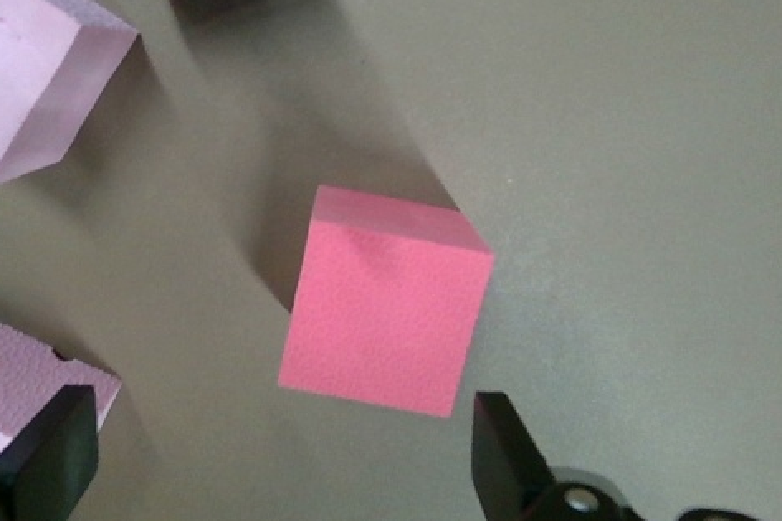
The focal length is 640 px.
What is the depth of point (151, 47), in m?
0.25
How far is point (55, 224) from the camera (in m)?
0.27
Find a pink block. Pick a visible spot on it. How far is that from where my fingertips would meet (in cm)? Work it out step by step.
Where the fingertips would meet: pixel (285, 425), depth ≈ 16.4 cm
Pink block: pixel (395, 270), depth ≈ 20.7 cm
Forward = object depth − fingertip depth = 20.7 − 16.4 = 4.3 cm
Right of the fingertips ≈ 3.3 cm
Down from the fingertips ≈ -3.4 cm
Distance = √(forward² + right² + down²) = √(4.3² + 3.3² + (-3.4)²) = 6.4 cm
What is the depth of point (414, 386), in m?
0.22
